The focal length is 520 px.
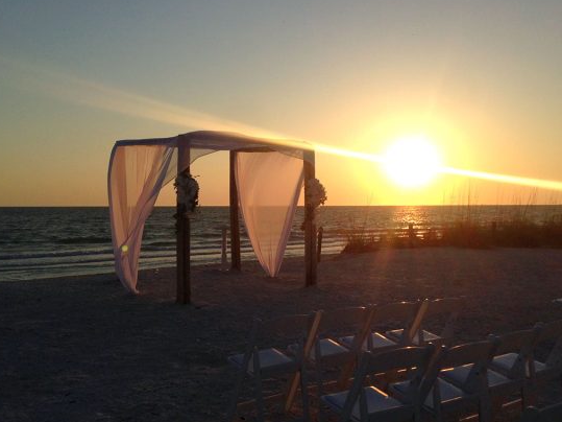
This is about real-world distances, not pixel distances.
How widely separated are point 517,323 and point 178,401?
15.5ft

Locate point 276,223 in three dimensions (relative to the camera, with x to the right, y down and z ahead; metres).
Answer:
(-0.08, 0.24, 10.39)

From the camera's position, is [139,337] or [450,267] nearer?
[139,337]

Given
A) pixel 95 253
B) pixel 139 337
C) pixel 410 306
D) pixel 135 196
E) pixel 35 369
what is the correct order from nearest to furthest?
pixel 410 306
pixel 35 369
pixel 139 337
pixel 135 196
pixel 95 253

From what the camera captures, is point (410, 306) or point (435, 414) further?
point (410, 306)

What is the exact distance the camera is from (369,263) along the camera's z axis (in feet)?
43.7

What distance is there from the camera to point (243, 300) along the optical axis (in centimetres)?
832

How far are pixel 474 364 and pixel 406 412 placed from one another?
53cm

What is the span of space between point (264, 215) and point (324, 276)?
1.98m

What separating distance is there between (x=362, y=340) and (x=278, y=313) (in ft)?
12.2

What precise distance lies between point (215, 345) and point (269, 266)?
5.06 meters

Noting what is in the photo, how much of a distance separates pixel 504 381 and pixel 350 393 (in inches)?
45.7

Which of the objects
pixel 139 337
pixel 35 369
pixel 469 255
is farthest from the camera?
pixel 469 255

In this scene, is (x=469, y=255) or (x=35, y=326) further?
(x=469, y=255)

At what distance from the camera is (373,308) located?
11.8 ft

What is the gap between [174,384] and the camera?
4374mm

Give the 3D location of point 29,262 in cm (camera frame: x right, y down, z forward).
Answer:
(-872, 179, 1814)

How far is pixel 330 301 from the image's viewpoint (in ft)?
27.5

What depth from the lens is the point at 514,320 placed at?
688cm

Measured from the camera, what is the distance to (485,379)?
2.92m

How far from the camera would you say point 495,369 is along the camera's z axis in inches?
135

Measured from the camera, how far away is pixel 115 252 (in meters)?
9.08

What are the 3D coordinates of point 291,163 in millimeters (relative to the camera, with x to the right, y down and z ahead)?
(201, -912, 10008)
